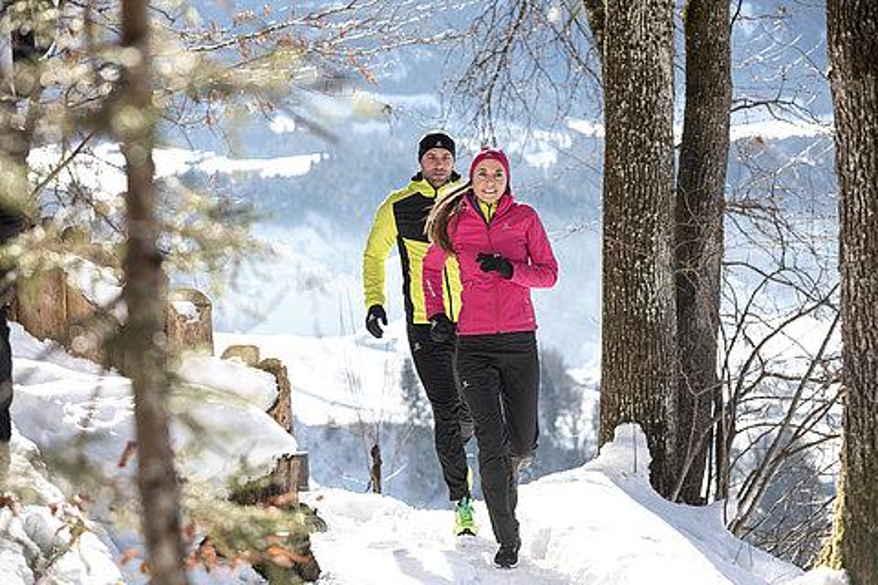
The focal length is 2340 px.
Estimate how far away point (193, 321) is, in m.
10.93
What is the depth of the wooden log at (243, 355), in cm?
1194.8
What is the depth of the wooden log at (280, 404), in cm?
1121.2
